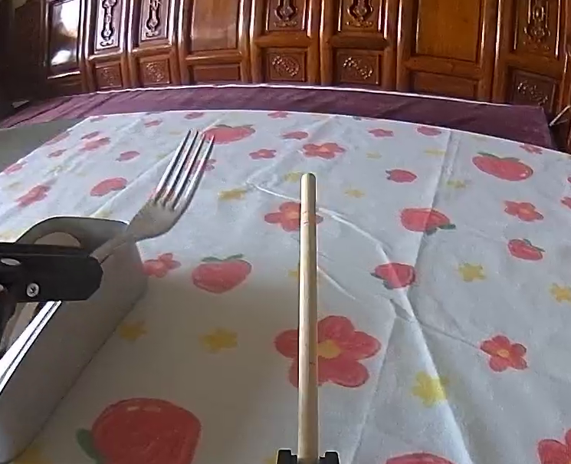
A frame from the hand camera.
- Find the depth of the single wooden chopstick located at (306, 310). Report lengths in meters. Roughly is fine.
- 0.15 m
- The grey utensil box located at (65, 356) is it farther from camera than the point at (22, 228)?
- No
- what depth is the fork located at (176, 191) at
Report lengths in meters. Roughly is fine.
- 0.22 m
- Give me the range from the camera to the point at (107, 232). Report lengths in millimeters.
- 385 mm
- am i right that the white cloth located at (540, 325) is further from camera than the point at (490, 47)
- No
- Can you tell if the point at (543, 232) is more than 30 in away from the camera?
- No
